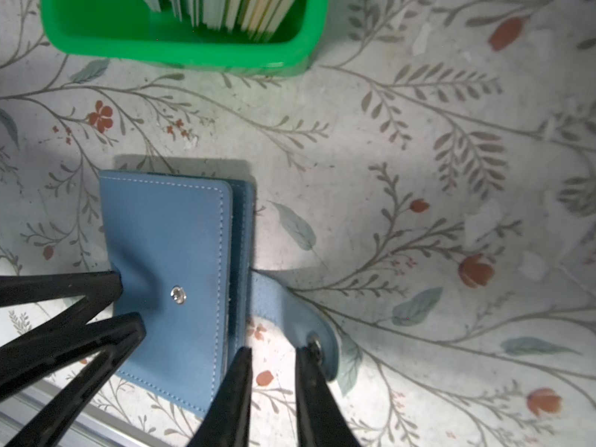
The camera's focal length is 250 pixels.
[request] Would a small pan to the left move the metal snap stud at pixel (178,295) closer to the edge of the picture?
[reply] No
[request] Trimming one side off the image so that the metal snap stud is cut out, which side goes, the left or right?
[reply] Left
